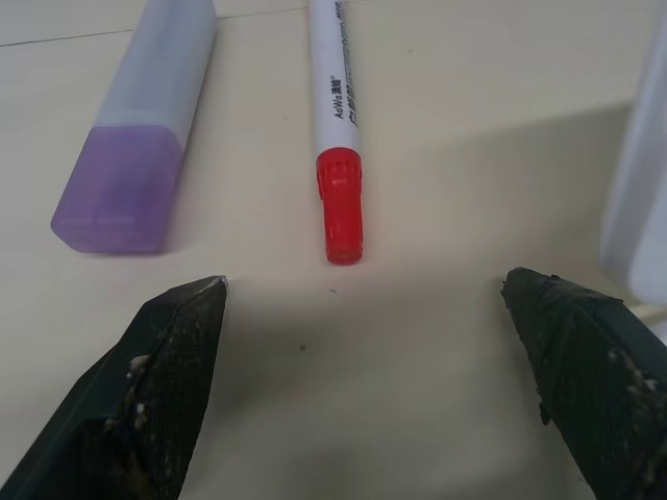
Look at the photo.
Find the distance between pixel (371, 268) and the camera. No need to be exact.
Around 11 centimetres

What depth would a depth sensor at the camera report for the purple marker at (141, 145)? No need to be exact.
Around 11 centimetres

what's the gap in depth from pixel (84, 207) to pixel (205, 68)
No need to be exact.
Around 5 centimetres

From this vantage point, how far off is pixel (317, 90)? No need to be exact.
Around 13 centimetres

